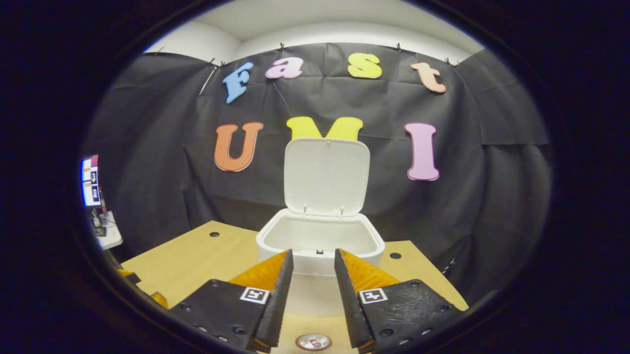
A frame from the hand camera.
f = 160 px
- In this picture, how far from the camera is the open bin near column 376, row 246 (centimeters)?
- 21.4 cm.
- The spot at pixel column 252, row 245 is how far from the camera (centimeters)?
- 60.2 cm.
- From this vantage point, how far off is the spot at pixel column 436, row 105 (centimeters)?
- 52.1 cm.
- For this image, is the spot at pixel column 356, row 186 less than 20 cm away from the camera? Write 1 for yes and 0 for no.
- 0
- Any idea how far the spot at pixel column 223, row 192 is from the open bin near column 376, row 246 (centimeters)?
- 81.3 cm.
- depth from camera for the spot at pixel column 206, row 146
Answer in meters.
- 0.748 m.
